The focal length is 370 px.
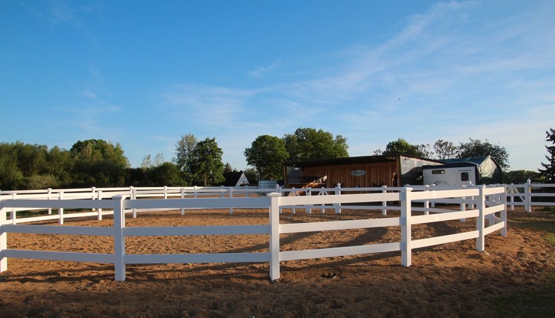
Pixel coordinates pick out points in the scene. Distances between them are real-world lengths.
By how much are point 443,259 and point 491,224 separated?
356 centimetres

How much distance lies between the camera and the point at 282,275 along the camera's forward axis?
5.06 metres

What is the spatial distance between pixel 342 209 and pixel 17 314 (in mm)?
13504

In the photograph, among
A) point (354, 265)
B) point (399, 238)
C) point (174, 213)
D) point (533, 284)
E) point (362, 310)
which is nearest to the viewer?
point (362, 310)

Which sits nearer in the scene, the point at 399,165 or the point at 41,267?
the point at 41,267

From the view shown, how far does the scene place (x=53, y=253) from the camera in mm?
5188

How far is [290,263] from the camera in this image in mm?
5805

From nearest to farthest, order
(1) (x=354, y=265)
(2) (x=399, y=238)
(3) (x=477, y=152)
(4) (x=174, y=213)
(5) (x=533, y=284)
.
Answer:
(5) (x=533, y=284) < (1) (x=354, y=265) < (2) (x=399, y=238) < (4) (x=174, y=213) < (3) (x=477, y=152)

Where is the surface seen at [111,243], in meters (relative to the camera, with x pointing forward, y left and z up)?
(8.05, 3.58, -1.82)

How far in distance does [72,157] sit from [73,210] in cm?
2706

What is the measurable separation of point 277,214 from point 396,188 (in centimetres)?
977

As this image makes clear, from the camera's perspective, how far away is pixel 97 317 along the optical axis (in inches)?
142

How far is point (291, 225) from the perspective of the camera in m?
5.04

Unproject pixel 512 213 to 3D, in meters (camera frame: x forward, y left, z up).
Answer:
(14.91, -9.38, -2.16)

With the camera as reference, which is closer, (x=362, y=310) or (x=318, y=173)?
(x=362, y=310)

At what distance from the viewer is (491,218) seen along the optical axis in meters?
8.23

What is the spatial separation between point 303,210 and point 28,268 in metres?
11.9

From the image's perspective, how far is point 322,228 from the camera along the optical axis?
5230 mm

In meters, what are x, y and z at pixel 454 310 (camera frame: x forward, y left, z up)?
(3.82, -1.81, -1.55)

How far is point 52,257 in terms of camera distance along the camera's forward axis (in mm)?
5148

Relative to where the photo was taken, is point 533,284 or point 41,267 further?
point 41,267

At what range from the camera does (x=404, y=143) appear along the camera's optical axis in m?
61.9

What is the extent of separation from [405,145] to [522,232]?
54.6m
